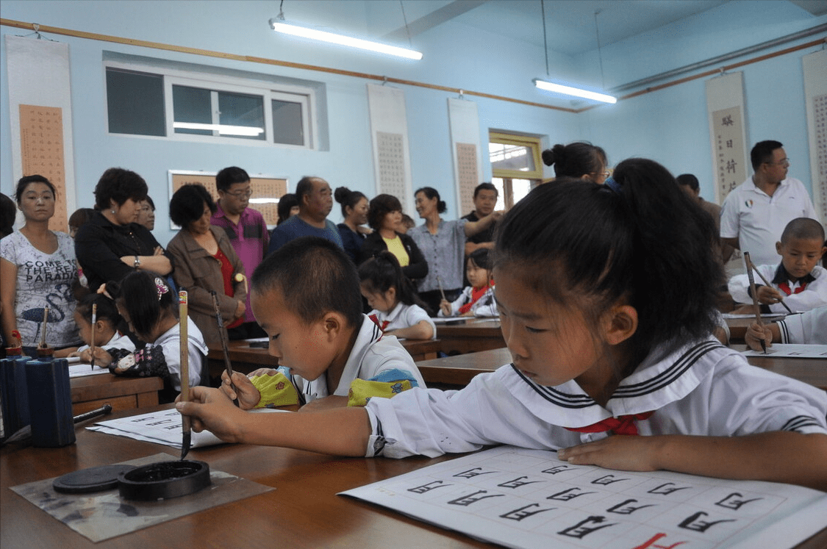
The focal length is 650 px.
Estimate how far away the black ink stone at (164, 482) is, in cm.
75.2
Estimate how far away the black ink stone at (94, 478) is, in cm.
80.4
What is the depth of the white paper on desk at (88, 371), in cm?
222.5
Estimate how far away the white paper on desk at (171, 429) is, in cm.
118.0
